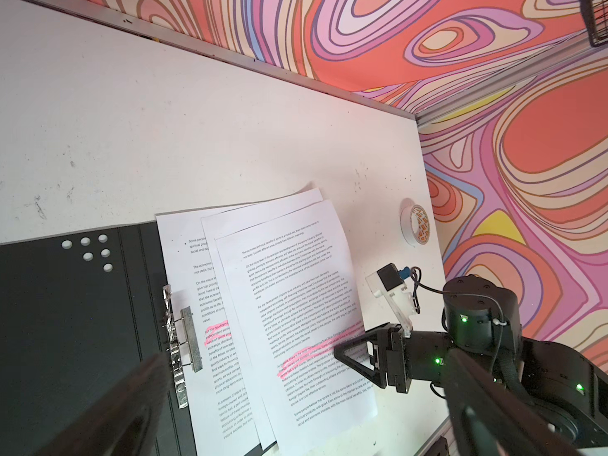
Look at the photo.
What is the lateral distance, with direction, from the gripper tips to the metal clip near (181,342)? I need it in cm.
The lateral move that lines the hand up with the metal clip near (181,342) is 13.8 cm left.
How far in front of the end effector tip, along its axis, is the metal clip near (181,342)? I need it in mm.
In the gripper's forward direction, the gap from the tips to the metal clip near (181,342) measures 169 mm.
